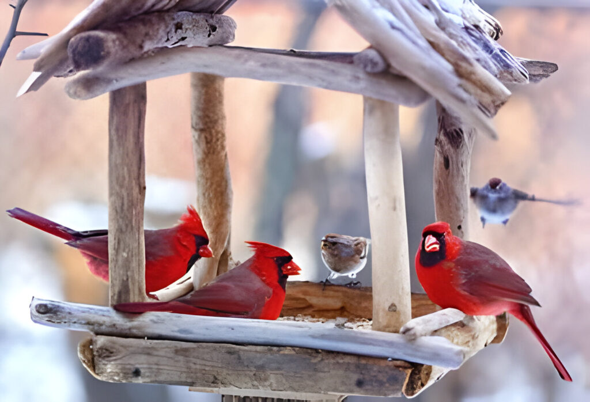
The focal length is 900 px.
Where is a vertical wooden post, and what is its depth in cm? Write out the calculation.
Position in the image: (386, 216)
Endpoints: (378, 101), (393, 330)
Size in the image = sqrt((393 - 378)^2 + (330 - 101)^2) = 229 px
True size ≈ 24.9 cm
Depth = focal length * true size / size in the image = 900 * 24.9 / 229 = 97.9 cm
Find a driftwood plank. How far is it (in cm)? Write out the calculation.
Position in the image: (246, 333)
Endpoints: (30, 313), (461, 351)
Size in the image = sqrt((461 - 30)^2 + (351 - 313)^2) = 433 px
True size ≈ 46.2 cm
Depth = focal length * true size / size in the image = 900 * 46.2 / 433 = 96.0 cm
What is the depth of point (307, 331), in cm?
95.9
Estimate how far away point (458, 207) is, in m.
1.194
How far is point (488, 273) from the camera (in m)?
1.015
